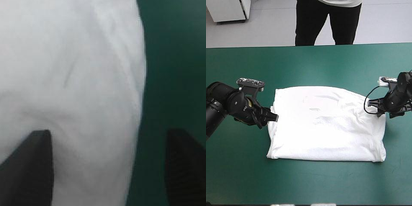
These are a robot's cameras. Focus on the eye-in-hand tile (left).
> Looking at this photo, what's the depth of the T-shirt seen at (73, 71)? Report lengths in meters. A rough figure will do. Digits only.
0.13
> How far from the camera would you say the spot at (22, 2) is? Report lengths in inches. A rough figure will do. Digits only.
5
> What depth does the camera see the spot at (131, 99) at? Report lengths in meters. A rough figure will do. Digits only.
0.14
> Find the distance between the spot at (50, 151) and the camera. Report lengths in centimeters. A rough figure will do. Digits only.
12
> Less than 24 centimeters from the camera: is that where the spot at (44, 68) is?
Yes.
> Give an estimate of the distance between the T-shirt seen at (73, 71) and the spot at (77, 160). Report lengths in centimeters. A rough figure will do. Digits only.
3
